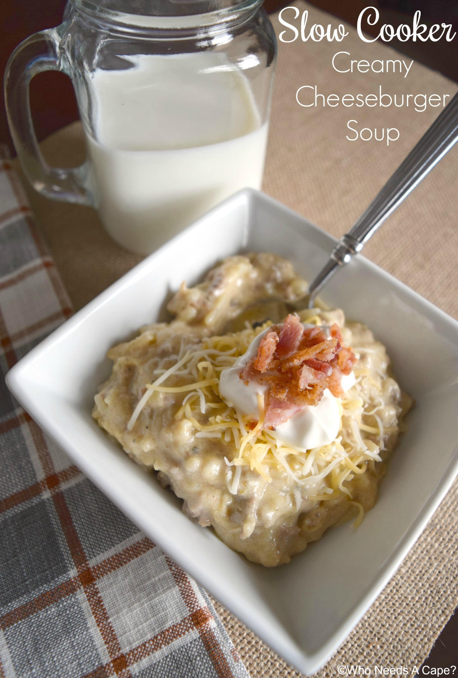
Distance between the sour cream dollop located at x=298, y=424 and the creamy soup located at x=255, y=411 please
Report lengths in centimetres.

Around 1.6 cm.

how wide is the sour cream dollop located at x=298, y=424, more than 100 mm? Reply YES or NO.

NO

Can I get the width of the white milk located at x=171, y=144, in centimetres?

8.6 cm wide.

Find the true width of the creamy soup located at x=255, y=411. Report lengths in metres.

Somewhere near 0.108 m.

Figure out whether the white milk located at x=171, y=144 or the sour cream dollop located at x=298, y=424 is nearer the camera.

I'd say the sour cream dollop.

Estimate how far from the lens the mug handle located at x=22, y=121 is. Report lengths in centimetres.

The depth is 34.0 cm.

